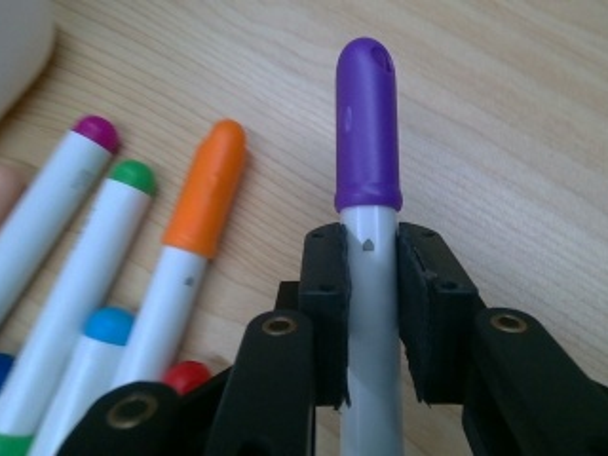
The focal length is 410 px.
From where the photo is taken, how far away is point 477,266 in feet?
0.435

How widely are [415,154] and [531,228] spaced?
47mm

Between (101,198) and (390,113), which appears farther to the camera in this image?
(101,198)

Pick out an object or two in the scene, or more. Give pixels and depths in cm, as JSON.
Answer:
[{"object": "purple marker", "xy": [367, 143], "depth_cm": 9.4}]

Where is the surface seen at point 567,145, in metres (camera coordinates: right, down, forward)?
(0.093, -0.029, 0.139)

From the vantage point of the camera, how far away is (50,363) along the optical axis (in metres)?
0.129

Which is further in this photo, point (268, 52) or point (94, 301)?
point (268, 52)

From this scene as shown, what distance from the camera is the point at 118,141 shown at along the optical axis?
158mm

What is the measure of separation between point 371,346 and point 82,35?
0.170 metres

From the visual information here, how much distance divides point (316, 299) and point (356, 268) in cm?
2.3

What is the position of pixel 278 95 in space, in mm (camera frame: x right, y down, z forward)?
(-9, -50, 157)

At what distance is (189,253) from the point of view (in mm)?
132

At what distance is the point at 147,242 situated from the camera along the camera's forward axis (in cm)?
14.8

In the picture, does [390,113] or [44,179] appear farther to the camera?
[44,179]

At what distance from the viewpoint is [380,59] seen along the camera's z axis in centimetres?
9.9

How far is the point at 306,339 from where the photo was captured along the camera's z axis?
66mm

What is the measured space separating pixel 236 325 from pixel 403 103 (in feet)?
0.324

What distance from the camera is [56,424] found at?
12.4cm
